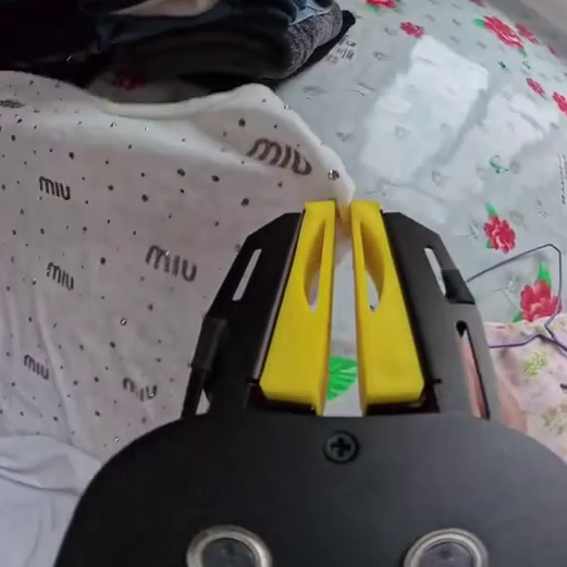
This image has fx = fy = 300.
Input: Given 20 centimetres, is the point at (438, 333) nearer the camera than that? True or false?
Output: True
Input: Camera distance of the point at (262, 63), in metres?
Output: 0.335 metres
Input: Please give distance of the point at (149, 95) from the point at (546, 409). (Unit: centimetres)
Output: 72.9 centimetres
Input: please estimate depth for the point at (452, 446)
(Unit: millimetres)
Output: 47 millimetres
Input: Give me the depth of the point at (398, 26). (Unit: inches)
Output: 20.5 inches
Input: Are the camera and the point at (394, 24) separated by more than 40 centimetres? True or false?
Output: True
